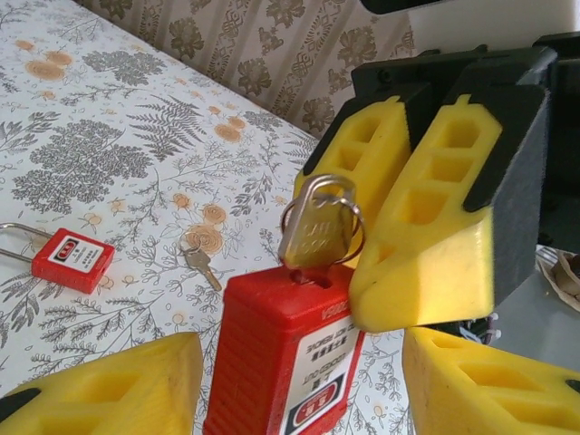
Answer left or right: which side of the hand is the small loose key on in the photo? left
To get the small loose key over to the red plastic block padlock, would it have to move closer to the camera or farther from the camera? closer
